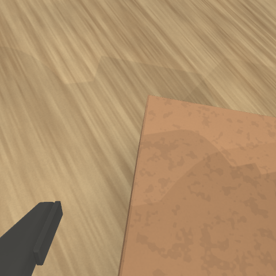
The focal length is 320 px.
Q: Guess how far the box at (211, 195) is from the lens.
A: 122 mm
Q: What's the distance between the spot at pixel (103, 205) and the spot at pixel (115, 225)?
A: 12 mm
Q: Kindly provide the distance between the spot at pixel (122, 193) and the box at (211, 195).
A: 60 mm
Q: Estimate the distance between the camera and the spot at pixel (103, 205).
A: 164 mm
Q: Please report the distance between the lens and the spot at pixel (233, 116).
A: 146 mm
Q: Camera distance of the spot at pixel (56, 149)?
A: 181 mm
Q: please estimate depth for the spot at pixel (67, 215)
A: 160 mm
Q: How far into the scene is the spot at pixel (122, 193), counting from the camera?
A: 169 mm
